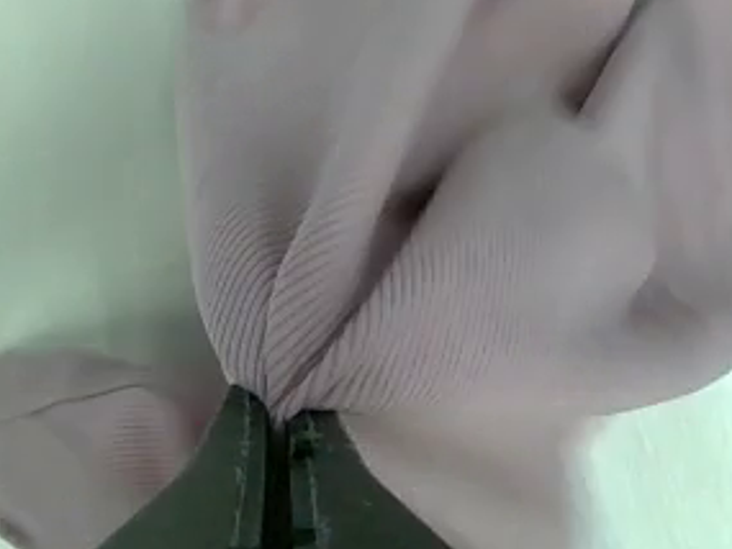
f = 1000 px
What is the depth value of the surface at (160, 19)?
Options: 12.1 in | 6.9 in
12.1 in
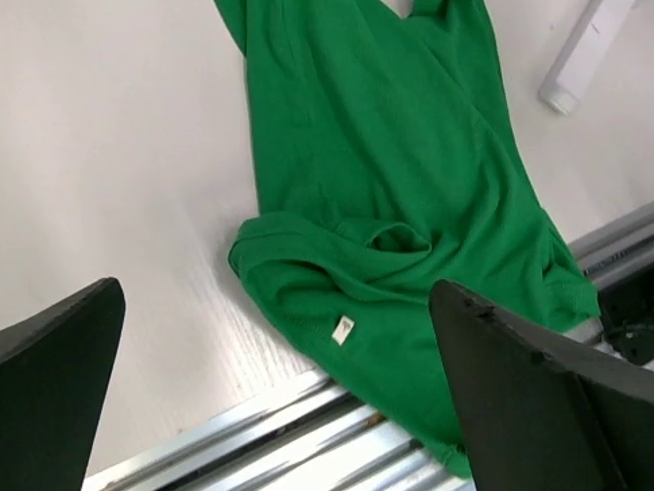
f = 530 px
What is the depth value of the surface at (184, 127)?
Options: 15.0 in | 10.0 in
15.0 in
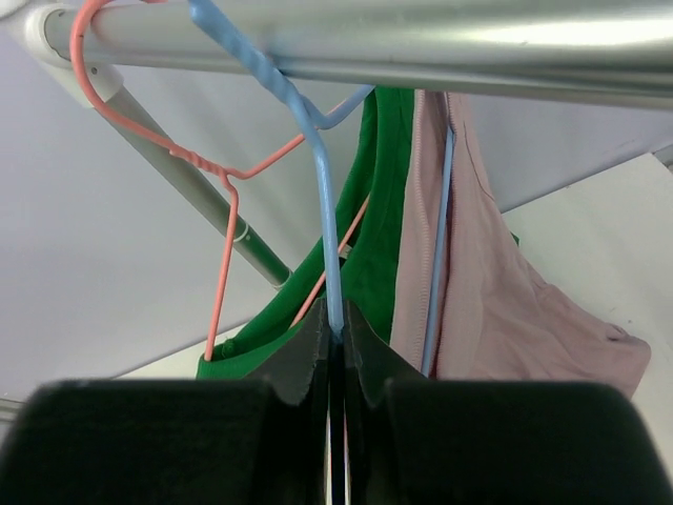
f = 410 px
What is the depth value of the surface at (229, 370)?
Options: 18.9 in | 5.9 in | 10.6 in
10.6 in
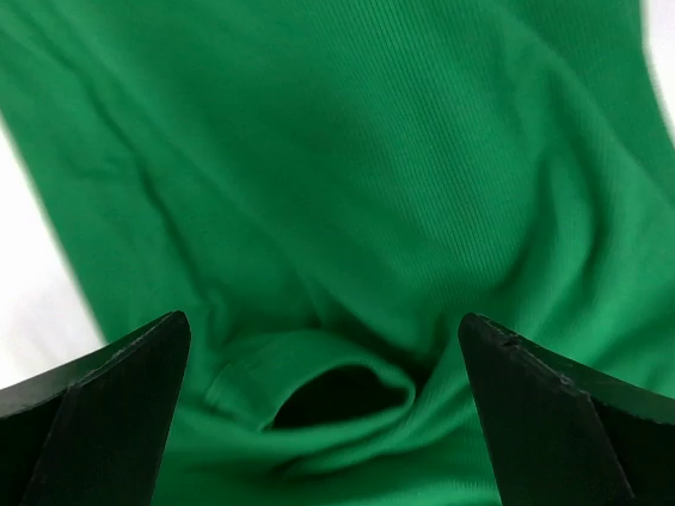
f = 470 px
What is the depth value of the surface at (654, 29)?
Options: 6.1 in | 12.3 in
6.1 in
